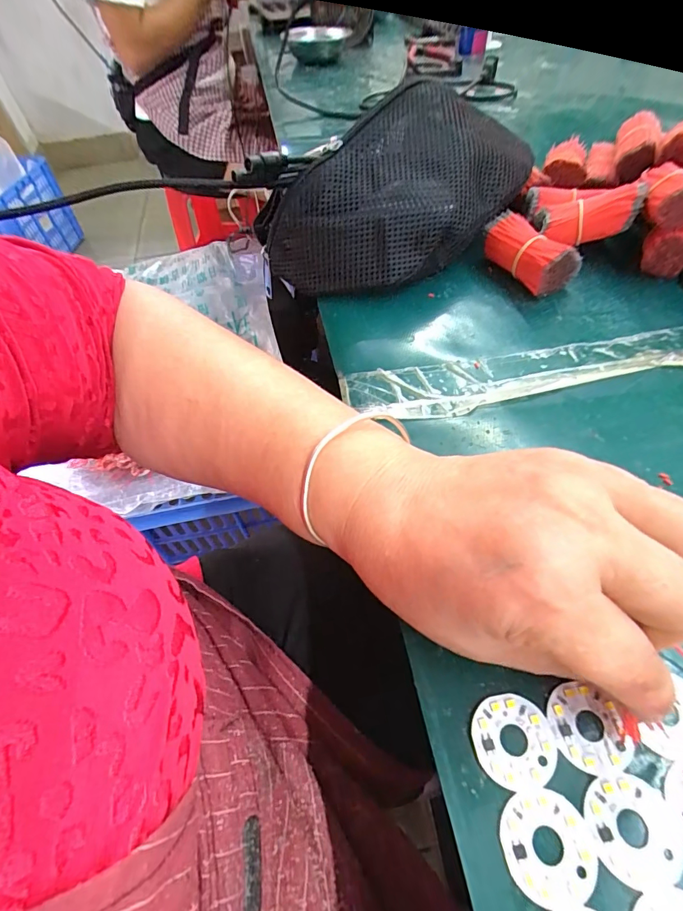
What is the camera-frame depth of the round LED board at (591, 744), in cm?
16.5
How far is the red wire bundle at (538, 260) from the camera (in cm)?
32.8
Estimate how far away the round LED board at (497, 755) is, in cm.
16.4
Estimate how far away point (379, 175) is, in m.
0.288
